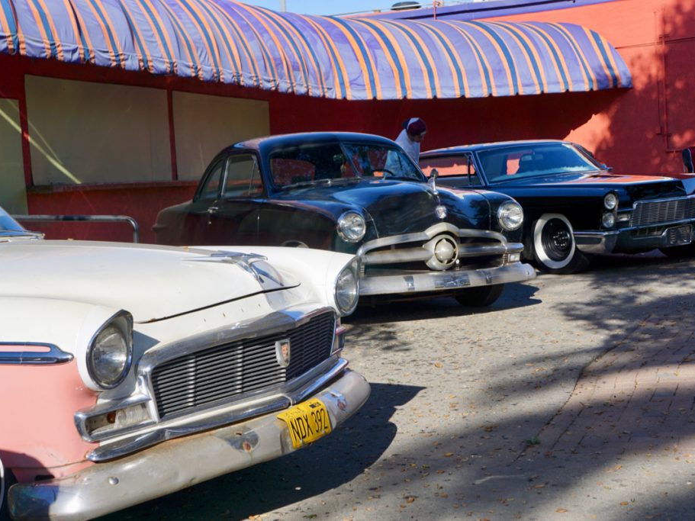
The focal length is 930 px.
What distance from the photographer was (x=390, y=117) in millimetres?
17230

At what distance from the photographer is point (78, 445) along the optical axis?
9.36 feet

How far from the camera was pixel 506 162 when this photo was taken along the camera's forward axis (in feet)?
32.2

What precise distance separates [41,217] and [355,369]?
2052 millimetres

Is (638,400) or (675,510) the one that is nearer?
(675,510)

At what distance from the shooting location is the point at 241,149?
775 centimetres

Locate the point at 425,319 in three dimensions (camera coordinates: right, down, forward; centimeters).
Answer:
(62, 47, 741)

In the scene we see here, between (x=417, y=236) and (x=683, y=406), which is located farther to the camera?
(x=417, y=236)

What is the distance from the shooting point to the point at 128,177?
472 inches

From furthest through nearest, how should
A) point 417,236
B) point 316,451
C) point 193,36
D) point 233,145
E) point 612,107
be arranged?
point 612,107 > point 193,36 > point 233,145 > point 417,236 > point 316,451

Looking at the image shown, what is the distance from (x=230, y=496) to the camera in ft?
12.3

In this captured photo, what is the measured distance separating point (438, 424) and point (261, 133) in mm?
10690

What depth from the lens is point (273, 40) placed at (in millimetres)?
13107

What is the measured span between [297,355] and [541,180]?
6.51m

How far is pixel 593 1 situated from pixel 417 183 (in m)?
11.0

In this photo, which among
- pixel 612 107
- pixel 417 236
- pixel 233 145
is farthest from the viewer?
pixel 612 107

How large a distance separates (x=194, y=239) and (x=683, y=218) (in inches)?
191

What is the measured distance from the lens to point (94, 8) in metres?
10.1

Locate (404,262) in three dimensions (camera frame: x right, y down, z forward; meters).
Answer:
(0.42, 0.02, 6.81)

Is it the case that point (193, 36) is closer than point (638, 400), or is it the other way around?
point (638, 400)

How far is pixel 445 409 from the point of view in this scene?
15.7 feet

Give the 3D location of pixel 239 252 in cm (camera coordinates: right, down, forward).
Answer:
(-47, -4, 412)

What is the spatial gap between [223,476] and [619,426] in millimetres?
1808
